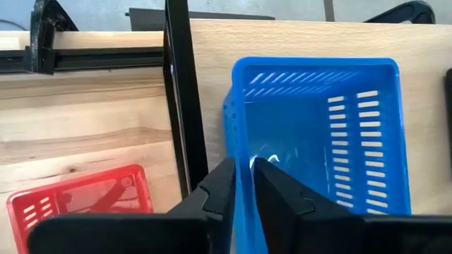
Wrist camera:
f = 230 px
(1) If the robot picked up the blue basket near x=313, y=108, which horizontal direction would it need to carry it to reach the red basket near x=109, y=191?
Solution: left
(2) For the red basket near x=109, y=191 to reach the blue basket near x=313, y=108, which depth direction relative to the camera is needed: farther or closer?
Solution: closer
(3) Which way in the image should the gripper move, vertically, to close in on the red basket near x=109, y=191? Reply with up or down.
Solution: down
